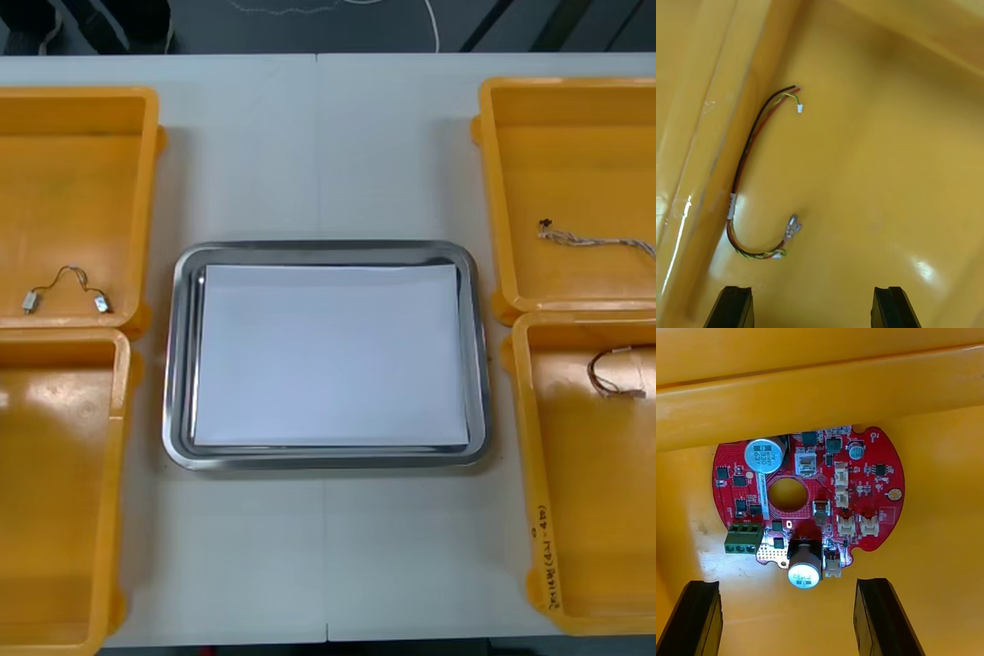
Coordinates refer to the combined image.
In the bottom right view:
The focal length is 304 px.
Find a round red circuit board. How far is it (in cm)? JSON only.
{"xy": [861, 497], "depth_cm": 14.2}
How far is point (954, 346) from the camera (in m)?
0.070
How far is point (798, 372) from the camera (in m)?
0.070
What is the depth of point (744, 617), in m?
0.185
